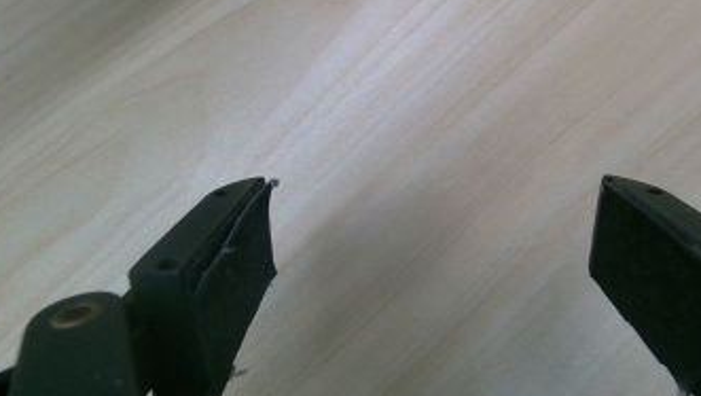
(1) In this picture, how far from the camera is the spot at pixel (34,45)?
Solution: 148 mm.
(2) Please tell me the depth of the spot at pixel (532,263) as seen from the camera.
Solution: 136 mm.
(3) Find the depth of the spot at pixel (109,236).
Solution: 143 mm.
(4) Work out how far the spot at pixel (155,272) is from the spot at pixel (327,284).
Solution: 77 mm.
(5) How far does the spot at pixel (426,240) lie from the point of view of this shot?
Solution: 138 mm.
